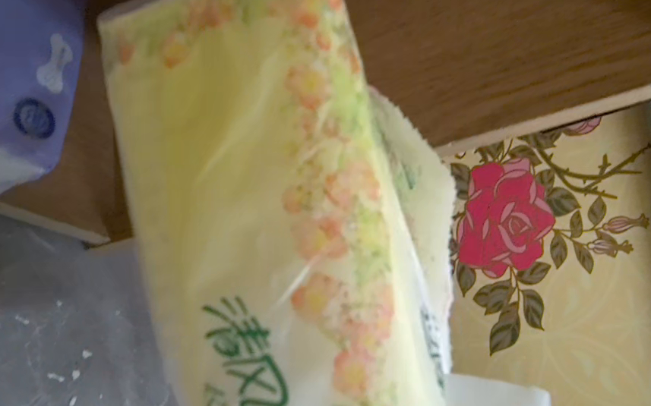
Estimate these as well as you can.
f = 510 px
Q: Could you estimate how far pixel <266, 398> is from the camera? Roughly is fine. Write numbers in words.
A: six centimetres
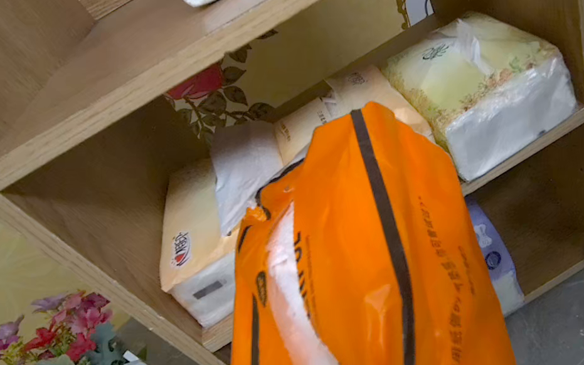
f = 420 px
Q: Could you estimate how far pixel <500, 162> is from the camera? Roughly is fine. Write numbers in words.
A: twenty-six centimetres
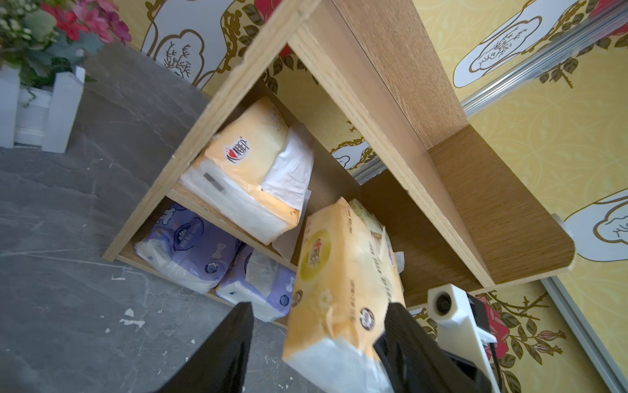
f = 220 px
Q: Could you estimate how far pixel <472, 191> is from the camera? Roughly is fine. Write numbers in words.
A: thirty-two centimetres
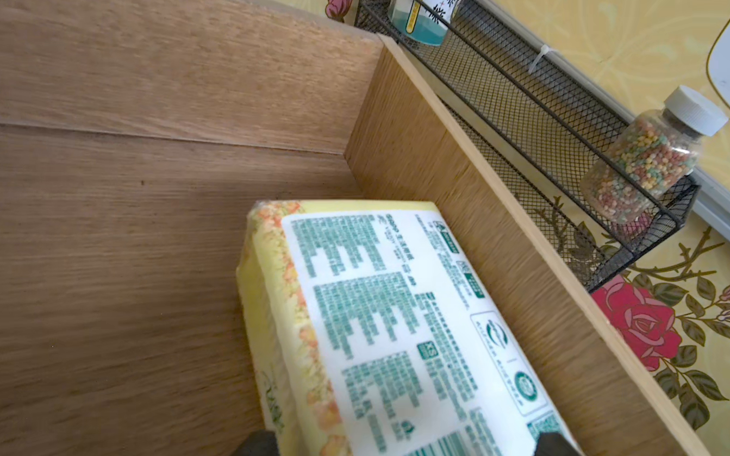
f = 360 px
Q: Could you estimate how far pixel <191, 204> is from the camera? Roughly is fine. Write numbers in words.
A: nineteen centimetres
